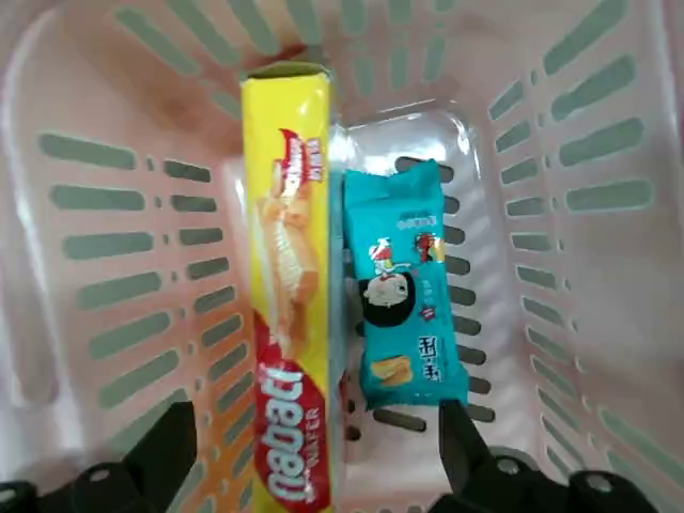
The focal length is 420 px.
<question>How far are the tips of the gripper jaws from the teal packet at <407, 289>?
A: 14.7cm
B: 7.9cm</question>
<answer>B: 7.9cm</answer>
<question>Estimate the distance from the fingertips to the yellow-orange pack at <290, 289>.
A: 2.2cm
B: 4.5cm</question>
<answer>B: 4.5cm</answer>
